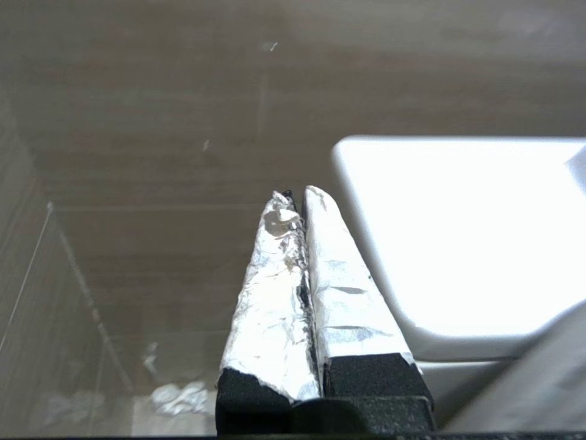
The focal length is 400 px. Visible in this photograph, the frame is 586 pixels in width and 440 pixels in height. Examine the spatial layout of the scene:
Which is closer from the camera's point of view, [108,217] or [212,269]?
[108,217]

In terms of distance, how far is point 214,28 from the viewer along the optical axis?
1.111ft

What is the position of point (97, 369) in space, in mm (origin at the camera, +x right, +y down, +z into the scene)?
(-302, 231, 581)

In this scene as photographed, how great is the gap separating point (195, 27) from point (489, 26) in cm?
27.4

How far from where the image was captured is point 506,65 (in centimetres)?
41.7

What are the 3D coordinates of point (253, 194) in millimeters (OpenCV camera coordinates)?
(-50, -31, 482)

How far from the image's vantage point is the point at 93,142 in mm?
392

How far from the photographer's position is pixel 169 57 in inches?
13.71

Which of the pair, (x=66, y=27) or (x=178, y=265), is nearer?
(x=66, y=27)

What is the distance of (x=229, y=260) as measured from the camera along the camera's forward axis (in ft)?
1.865

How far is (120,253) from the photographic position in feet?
1.701

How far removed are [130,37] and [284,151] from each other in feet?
0.627

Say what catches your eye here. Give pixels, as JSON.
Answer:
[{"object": "white cistern", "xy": [481, 244]}]

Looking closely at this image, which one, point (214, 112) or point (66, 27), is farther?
point (214, 112)

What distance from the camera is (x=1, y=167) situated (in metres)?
0.323

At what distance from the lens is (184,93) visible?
0.376 meters

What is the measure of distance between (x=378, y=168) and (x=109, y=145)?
283 millimetres

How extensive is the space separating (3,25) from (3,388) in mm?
301
